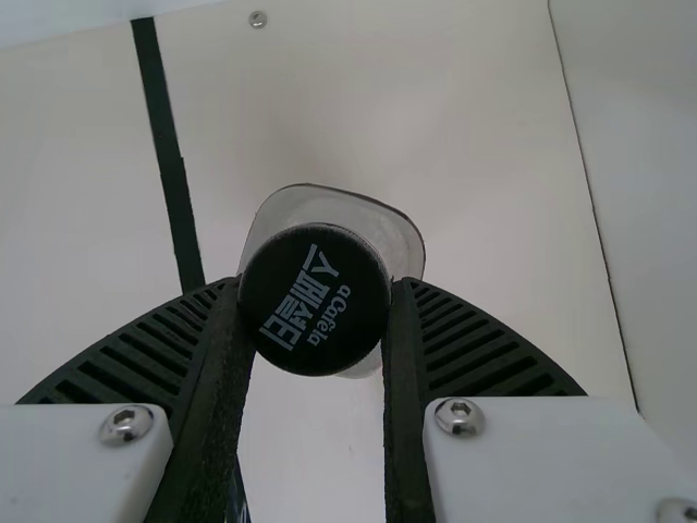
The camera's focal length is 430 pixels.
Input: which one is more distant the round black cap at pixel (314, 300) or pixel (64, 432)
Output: the round black cap at pixel (314, 300)
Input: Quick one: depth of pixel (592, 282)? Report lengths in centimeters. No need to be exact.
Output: 32 cm
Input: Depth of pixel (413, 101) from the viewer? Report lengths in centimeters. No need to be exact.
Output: 33 cm
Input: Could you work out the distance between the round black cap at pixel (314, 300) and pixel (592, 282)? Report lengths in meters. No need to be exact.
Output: 0.29 m
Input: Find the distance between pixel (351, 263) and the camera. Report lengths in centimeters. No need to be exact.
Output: 10 cm
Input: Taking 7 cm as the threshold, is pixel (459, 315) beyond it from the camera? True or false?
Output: true
